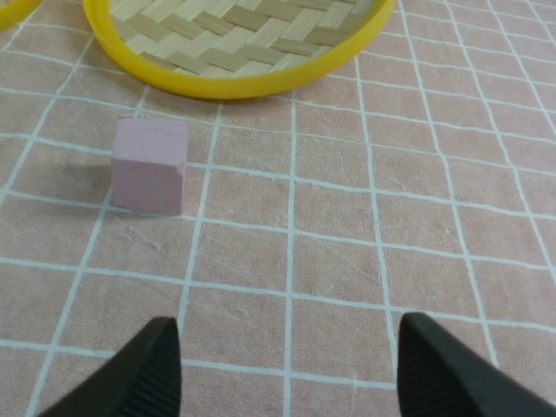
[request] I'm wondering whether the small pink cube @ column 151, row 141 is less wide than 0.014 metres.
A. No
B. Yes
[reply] A
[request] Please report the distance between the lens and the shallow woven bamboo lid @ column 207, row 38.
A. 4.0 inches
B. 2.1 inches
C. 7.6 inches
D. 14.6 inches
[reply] D
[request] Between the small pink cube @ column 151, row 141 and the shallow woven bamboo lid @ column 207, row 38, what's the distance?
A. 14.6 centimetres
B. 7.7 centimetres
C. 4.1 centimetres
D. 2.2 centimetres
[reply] A
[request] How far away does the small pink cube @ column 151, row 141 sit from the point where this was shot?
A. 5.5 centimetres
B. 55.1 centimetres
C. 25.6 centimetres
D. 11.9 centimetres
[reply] C
